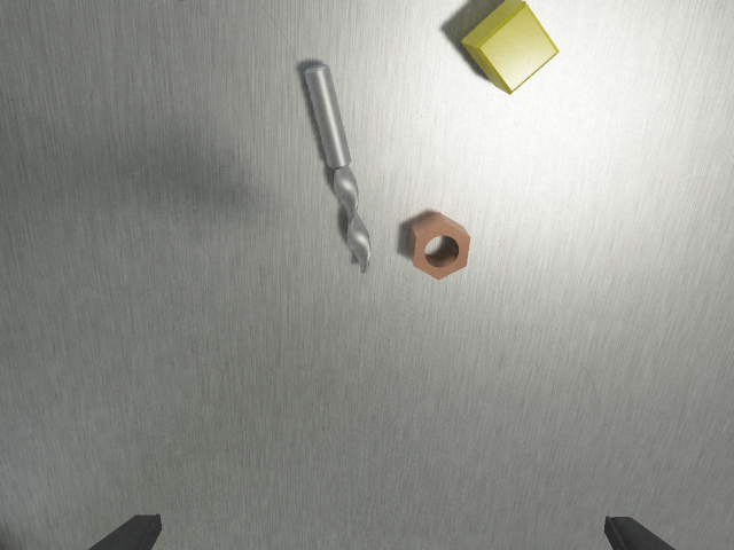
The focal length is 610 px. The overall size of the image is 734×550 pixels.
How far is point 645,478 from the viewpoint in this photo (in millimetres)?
385

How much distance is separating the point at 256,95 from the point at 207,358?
0.135 meters

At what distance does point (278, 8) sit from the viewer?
0.799 feet

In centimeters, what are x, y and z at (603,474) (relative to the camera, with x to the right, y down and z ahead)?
(14.8, 12.5, 38.0)

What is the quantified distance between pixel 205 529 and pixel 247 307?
156 millimetres

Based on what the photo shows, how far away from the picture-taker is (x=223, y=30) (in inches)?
9.65

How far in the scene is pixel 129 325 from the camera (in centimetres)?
30.0

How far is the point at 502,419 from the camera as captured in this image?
352 mm

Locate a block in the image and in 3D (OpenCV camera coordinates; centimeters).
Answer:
[510, 45], at (5.5, -8.9, 23.5)

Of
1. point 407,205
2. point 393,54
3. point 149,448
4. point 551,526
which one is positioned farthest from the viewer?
point 551,526

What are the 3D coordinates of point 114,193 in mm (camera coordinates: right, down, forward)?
(-112, -36, 270)

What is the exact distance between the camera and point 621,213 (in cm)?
30.0

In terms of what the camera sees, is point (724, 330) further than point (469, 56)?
Yes

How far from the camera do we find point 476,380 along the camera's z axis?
0.337 m

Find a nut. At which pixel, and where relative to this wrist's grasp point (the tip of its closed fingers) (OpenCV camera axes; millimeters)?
(449, 257), offset (36, -68, 146)

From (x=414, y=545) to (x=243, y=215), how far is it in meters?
0.246

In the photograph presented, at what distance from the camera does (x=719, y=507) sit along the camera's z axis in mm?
405

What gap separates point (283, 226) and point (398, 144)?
65 millimetres
